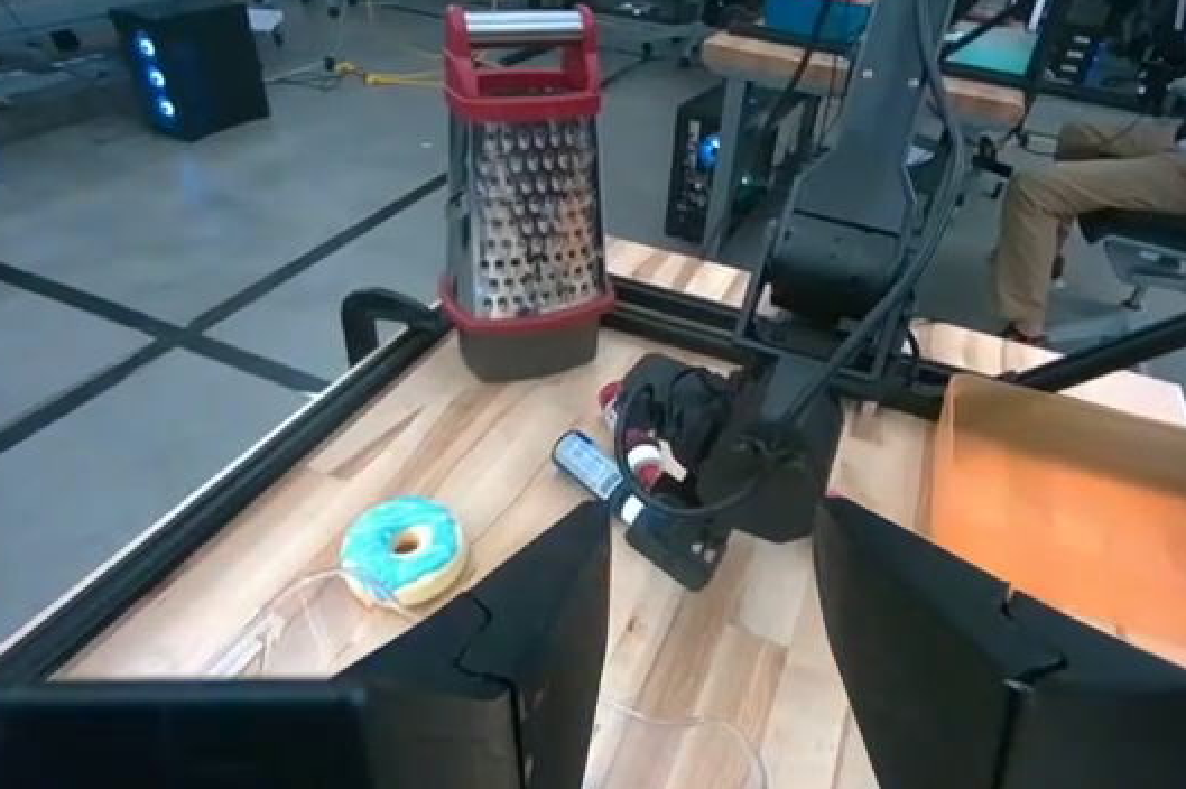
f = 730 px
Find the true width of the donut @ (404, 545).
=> 7.7 centimeters
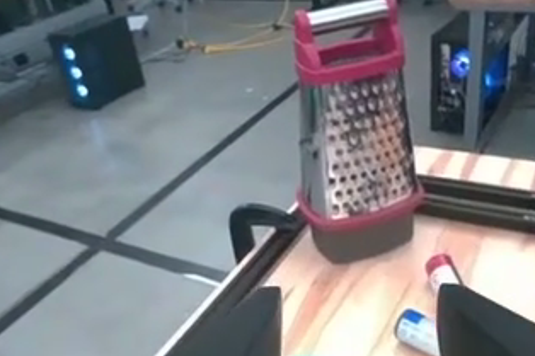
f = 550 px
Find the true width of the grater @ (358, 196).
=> 12.9 centimeters
